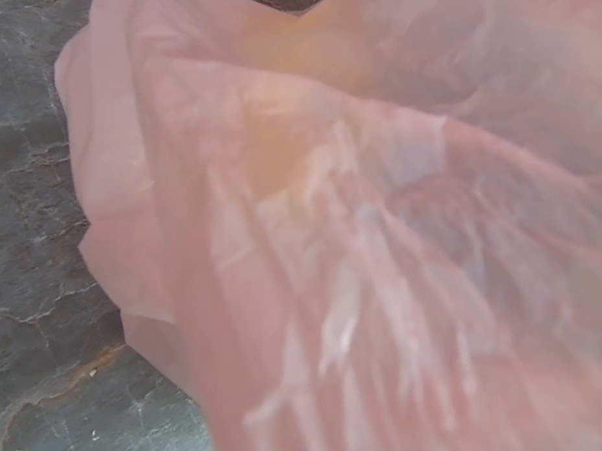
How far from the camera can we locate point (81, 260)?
0.22 m

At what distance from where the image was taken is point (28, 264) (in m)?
0.21

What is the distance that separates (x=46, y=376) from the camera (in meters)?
0.21

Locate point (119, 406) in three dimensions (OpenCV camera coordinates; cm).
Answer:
(-7.8, 7.5, 21.1)

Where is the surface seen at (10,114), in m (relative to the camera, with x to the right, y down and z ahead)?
(-0.131, -0.049, 0.217)

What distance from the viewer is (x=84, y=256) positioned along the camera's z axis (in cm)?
21.4

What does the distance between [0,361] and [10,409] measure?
0.02m

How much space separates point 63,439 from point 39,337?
4.2cm

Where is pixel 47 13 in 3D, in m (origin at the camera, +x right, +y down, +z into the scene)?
(-0.121, -0.097, 0.226)

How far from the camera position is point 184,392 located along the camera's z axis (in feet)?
0.71

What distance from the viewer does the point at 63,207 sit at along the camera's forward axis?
217 mm

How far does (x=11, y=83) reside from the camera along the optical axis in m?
0.22

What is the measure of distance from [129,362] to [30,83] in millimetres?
130

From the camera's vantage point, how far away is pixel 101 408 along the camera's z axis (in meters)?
0.21

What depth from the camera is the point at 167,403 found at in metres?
0.21
